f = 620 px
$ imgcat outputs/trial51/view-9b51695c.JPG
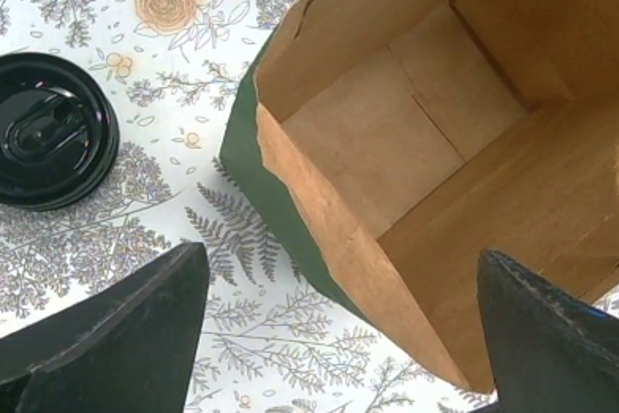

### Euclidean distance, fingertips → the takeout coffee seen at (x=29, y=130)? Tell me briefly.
11 in from the fingertips.

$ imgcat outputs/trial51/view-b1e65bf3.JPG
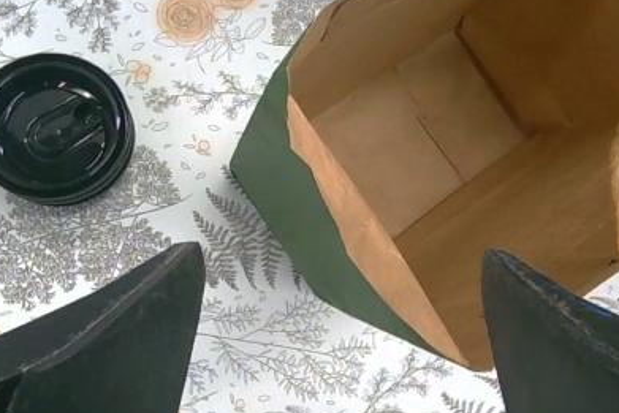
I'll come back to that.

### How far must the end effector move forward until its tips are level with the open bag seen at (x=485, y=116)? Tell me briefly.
10 in or so.

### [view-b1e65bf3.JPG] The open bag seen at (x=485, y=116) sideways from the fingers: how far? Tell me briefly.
Estimate: 4 in to the right.

